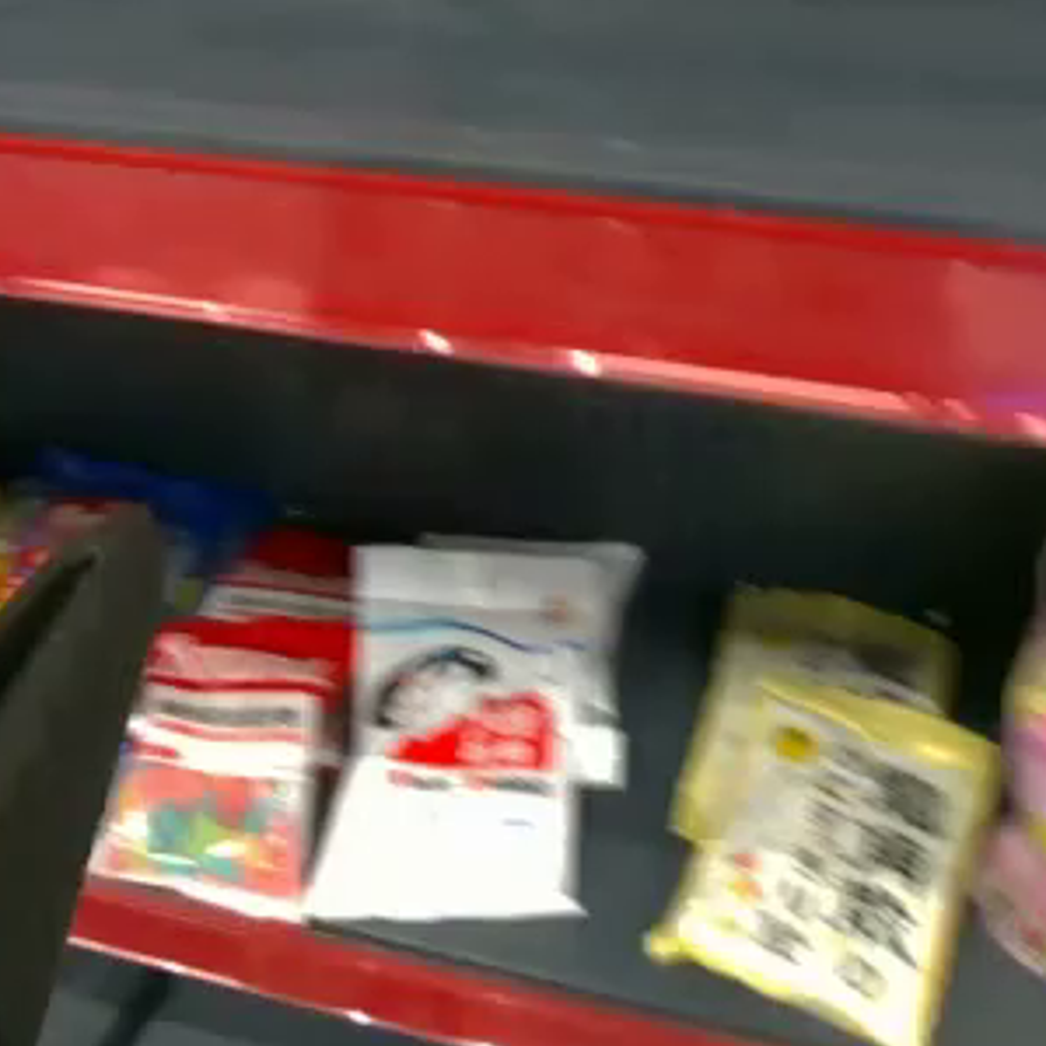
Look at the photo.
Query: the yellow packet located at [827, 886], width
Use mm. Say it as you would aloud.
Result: One hundred twenty-one millimetres
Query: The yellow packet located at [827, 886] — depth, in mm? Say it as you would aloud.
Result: Five hundred seventy-five millimetres
